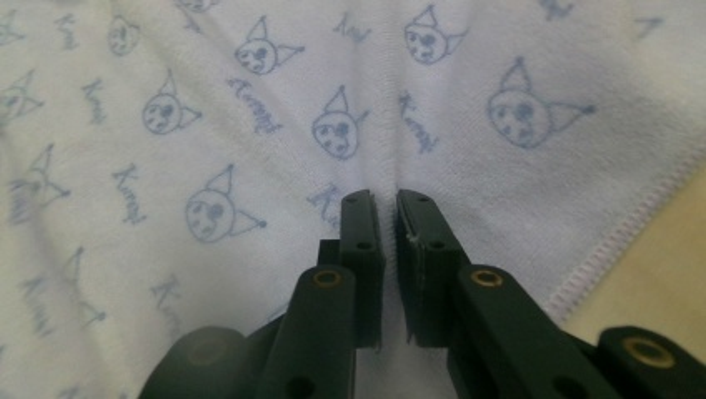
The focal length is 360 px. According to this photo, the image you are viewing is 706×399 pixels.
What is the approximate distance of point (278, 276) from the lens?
11.9cm

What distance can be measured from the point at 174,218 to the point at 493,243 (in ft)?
0.375

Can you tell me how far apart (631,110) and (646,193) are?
0.024m

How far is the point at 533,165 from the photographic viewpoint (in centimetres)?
10.3

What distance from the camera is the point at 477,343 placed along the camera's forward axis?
0.060 metres

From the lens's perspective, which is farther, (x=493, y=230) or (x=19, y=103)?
(x=19, y=103)

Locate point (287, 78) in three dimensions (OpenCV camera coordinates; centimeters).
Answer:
(-2.7, -5.1, 15.2)

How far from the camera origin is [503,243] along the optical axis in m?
0.100

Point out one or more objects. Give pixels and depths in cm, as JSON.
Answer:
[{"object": "towel", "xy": [250, 125], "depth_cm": 13.9}]

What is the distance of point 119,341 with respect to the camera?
0.126 meters

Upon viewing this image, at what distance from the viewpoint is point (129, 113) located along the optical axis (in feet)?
0.542

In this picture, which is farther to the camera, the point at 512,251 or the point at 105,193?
the point at 105,193

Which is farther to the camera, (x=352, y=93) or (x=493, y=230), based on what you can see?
(x=352, y=93)

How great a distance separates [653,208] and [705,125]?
26mm

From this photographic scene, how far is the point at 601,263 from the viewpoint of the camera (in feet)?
0.300

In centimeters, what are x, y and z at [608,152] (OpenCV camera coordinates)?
(7.1, -1.3, 9.9)

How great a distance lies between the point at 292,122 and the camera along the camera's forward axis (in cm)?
13.9
